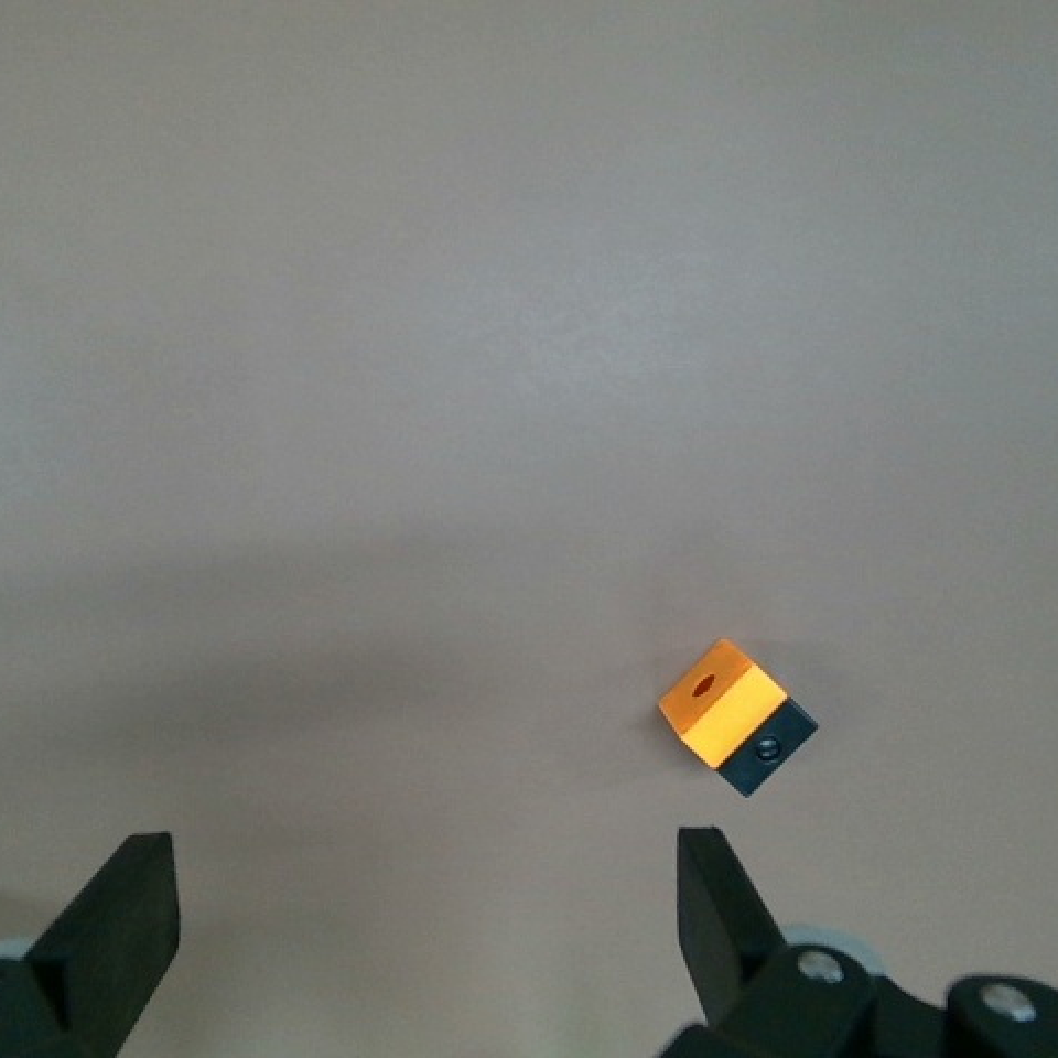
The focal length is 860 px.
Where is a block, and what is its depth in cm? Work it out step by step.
Location: (726, 706)
Opposite edges: (688, 671), (782, 764)
Size in pixels = sqrt((782 - 688)**2 + (764 - 671)**2) = 132 px
Real size ~ 9.2 cm
Depth = focal length * real size / size in pixels = 860 * 9.2 / 132 = 59.9 cm
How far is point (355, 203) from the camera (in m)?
0.595
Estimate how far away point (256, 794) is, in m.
0.653
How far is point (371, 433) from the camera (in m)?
0.618
